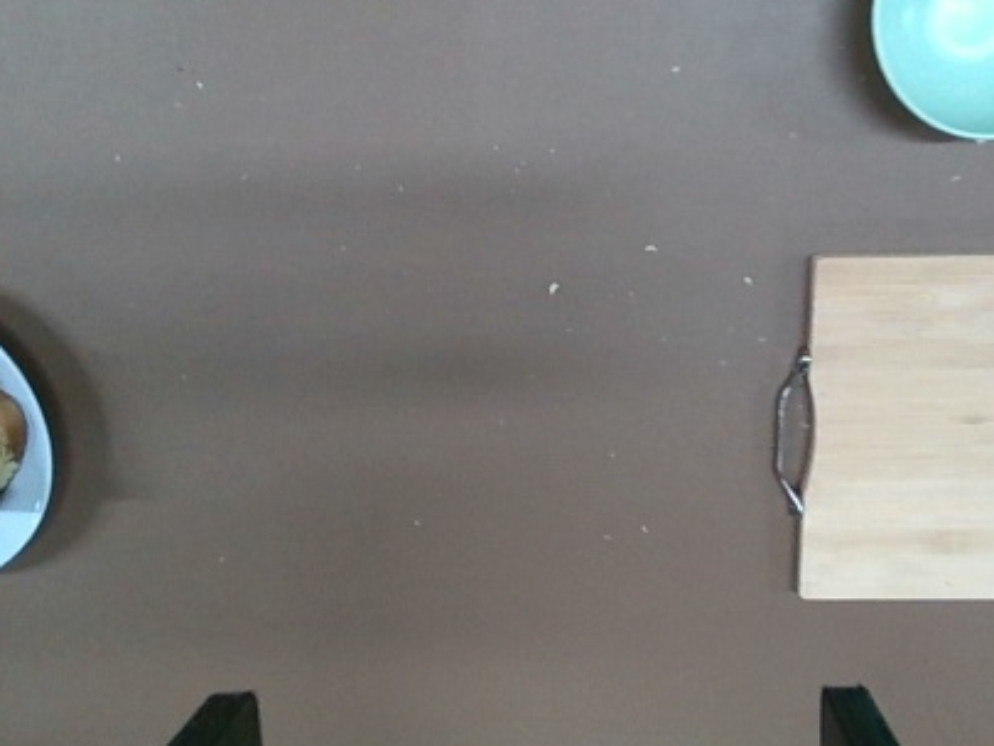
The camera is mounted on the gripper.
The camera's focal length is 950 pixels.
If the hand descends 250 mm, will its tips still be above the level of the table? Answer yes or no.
yes
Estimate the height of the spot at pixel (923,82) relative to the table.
approximately 27 mm
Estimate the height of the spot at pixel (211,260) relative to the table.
approximately 0 mm
